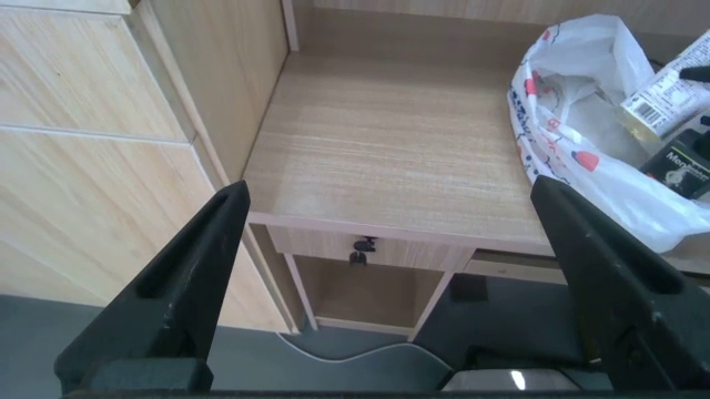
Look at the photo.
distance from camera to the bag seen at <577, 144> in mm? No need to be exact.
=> Maybe 411 mm.
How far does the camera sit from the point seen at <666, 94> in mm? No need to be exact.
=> Somewhere near 387 mm.
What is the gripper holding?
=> nothing
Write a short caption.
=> A robot gripper's view of a light wooden desk with a cluttered corner.
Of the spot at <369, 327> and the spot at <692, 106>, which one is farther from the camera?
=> The spot at <369, 327> is further.
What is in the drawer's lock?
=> a key
